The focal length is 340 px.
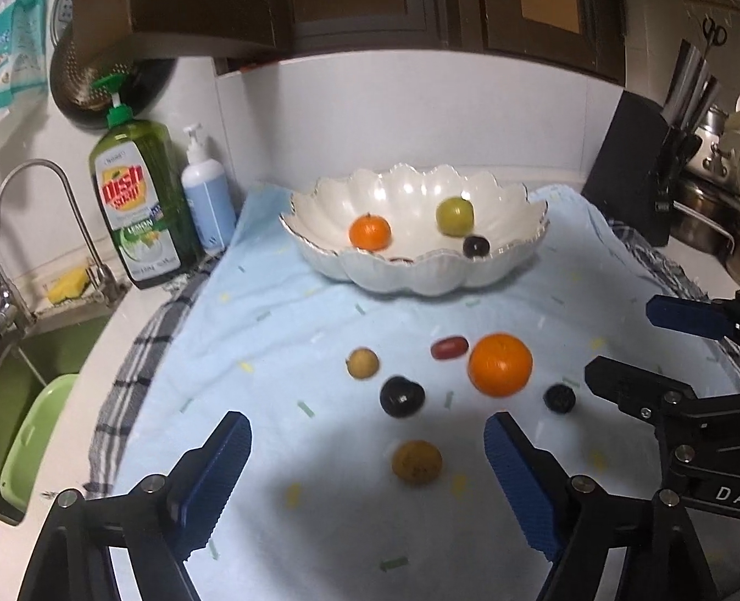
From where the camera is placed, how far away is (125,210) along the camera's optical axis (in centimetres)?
32.1

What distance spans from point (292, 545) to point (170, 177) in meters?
0.403

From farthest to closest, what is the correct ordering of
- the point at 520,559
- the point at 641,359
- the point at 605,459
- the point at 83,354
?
the point at 83,354, the point at 641,359, the point at 605,459, the point at 520,559

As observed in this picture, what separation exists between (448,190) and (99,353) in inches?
19.28

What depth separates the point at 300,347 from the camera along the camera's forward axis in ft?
0.876

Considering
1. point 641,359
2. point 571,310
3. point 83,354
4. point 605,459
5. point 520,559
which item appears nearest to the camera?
point 520,559

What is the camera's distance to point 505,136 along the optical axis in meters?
0.463

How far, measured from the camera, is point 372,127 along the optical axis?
43.5 cm

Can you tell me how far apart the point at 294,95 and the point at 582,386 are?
46.5cm

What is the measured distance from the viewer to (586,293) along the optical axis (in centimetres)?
29.6

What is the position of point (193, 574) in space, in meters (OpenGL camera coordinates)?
(-0.098, -0.149, -0.120)

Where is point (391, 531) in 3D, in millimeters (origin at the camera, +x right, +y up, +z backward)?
(12, -121, -148)

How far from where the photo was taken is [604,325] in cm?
25.5

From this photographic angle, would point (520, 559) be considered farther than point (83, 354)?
No

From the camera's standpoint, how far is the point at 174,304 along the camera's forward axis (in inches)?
12.83

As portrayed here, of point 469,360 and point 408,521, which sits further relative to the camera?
point 469,360

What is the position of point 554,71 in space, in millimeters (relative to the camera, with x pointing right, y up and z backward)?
(299, 380, -395)

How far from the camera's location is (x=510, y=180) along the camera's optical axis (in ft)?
1.623

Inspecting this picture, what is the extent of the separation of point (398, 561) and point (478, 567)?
42 millimetres

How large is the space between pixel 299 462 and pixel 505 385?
139 mm

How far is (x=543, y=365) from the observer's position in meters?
0.229

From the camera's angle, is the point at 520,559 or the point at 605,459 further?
the point at 605,459

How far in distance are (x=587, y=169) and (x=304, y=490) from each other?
66.7 cm
